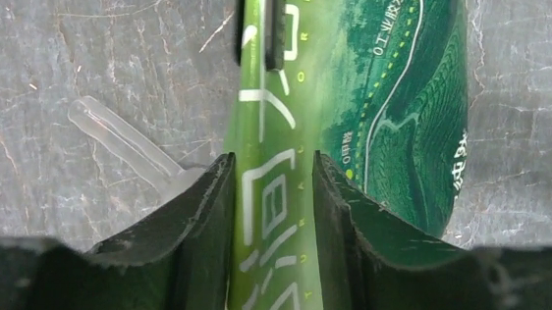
To tap the translucent scoop at 100,124 on the edge farthest from the gripper, which edge should the gripper aim for, left or right as seen by the camera?
Options: right | left
=> left
To avoid crossing, the arm entering from the image's right edge should take which object, the translucent scoop at 100,124 or the green pouch at 360,102?
Options: the green pouch | the translucent scoop
=> the green pouch
After the wrist spins the camera 180 degrees about its viewing axis, where does the green pouch at 360,102 appear, left or right?
Options: left | right
=> left
If a sensor reports each object's distance from the lens in meters, which reading would be lower, the green pouch at 360,102 or the translucent scoop at 100,124?
Options: the translucent scoop | the green pouch
=> the green pouch
